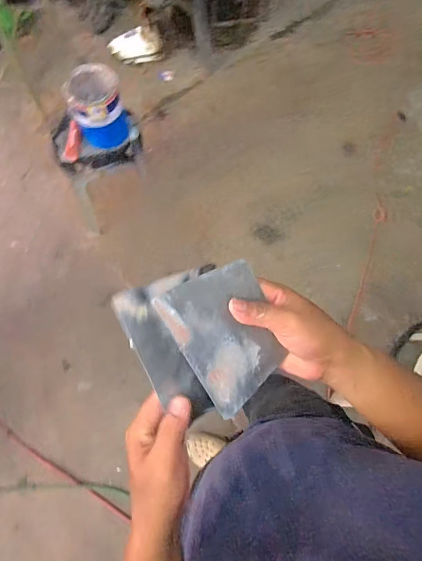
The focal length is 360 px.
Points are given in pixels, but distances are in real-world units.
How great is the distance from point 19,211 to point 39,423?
98.7 cm

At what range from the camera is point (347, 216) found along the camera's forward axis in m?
1.834

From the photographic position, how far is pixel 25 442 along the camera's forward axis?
4.738 ft

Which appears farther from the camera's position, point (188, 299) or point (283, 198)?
point (283, 198)

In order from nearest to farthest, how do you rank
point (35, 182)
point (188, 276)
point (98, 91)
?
point (188, 276) < point (98, 91) < point (35, 182)

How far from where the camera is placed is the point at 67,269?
162.4cm

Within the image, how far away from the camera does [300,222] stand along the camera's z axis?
1896 mm

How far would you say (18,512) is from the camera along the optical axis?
4.429 ft

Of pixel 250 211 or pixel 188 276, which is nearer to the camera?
pixel 188 276

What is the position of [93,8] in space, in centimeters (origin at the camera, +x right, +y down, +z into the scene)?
(-70.0, -161.2, 219.0)

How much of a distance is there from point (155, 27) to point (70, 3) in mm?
602

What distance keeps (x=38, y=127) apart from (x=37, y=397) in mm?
1289

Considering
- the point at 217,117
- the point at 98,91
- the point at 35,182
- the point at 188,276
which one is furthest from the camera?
the point at 217,117

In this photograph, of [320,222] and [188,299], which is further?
[320,222]

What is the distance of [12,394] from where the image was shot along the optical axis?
1.509m

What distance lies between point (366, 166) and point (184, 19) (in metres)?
1.200

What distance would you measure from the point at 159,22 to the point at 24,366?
1832 millimetres

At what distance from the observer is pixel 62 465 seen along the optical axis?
1.443m

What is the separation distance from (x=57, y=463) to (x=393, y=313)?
62.91 inches

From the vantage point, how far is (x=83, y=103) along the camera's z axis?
1.157 metres

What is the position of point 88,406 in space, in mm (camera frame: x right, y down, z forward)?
(-513, 532, 1505)

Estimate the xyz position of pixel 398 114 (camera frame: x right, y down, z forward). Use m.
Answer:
(1.012, -0.893, 2.017)

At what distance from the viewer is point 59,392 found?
1.512 meters
